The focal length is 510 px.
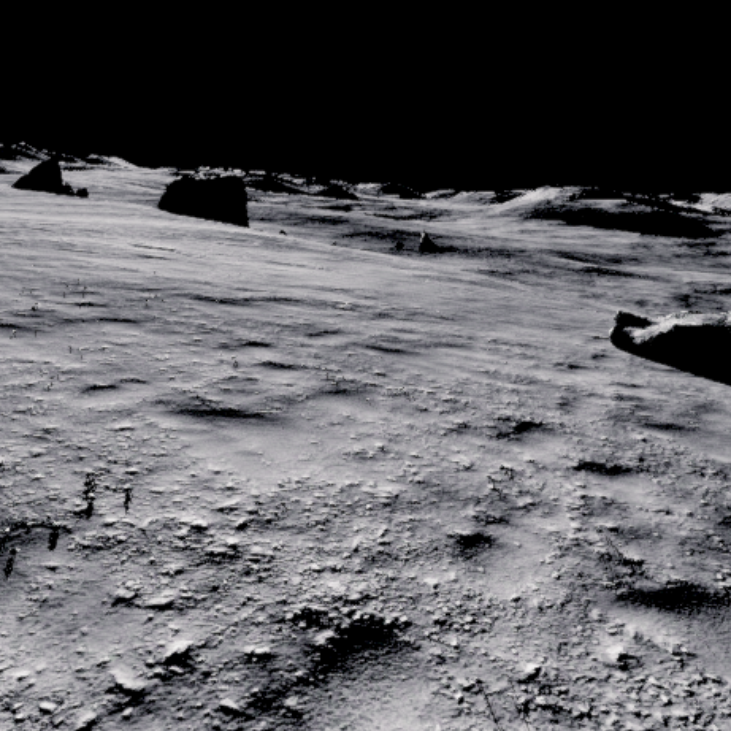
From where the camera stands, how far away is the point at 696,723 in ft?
7.69

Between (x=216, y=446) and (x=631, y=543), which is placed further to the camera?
(x=216, y=446)

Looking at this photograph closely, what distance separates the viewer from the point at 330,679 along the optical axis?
7.30ft

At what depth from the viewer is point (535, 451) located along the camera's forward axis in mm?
5344

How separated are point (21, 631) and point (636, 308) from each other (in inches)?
3169

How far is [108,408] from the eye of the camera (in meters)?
4.80

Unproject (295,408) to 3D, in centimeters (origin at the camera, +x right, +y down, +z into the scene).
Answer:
(-77, 49, 551)

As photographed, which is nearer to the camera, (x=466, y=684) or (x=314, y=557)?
(x=466, y=684)

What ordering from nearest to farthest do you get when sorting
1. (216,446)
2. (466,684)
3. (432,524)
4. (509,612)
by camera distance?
(466,684), (509,612), (432,524), (216,446)

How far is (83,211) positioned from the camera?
4685 cm

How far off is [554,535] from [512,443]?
67.8 inches

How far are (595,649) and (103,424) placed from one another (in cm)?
417

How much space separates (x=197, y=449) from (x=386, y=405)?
2467mm

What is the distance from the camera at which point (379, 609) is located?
272 cm

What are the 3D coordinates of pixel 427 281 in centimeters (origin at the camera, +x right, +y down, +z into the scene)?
(228, -304, 1969)

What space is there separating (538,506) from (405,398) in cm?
247

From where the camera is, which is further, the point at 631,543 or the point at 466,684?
the point at 631,543

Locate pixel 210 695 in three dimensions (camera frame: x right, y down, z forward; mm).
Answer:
(-679, 1445, 2041)

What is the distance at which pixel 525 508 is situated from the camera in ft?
13.5

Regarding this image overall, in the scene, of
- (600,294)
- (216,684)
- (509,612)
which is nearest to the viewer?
(216,684)

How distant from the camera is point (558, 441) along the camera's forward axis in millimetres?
5724

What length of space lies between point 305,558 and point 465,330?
29.8ft

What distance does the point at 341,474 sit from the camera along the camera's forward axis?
13.7 ft
